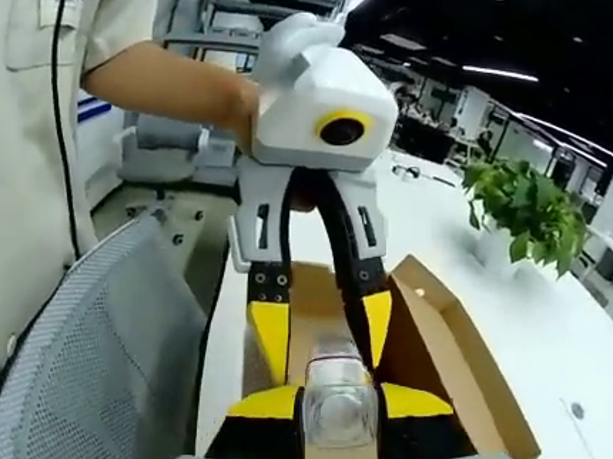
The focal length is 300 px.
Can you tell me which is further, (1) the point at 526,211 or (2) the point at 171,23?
(2) the point at 171,23

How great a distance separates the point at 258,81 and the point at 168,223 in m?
2.04

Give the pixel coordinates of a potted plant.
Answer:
(525, 211)

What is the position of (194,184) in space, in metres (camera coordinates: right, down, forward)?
(-1.019, -0.417, 2.581)

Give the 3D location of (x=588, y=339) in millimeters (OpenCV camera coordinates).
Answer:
(712, 269, 471)

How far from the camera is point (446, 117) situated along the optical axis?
19.005 feet

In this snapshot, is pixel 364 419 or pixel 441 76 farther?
pixel 441 76

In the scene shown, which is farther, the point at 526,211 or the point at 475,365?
the point at 526,211

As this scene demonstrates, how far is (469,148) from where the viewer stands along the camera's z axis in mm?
5698

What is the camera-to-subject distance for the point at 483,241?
690 mm

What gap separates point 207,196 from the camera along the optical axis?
244.4cm

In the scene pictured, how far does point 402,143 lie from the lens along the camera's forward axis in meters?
3.10

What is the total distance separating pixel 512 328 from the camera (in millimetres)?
478

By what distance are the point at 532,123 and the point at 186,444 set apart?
6.97m

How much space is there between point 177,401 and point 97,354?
120mm

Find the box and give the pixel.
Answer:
[468,375]

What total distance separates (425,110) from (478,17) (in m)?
2.85

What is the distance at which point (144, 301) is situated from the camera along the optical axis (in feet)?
0.90

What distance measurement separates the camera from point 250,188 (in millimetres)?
175
